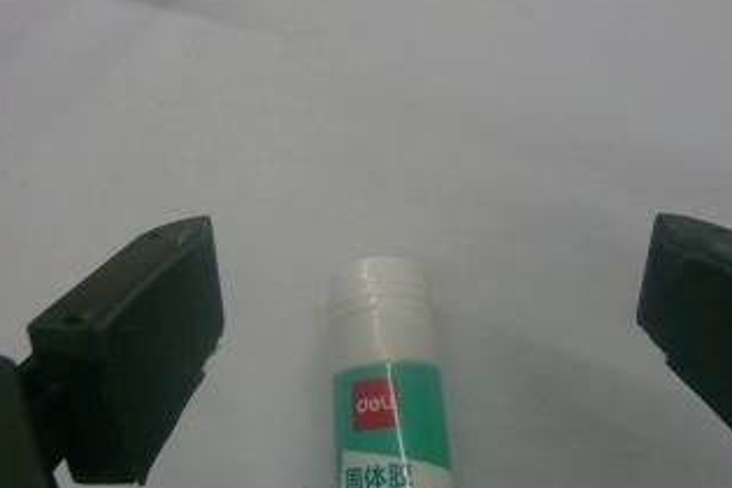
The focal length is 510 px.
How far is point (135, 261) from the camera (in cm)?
7.8
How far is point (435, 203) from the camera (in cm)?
15.5
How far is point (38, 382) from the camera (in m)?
0.064
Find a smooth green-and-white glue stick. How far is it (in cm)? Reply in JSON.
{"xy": [393, 451], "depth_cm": 10.0}
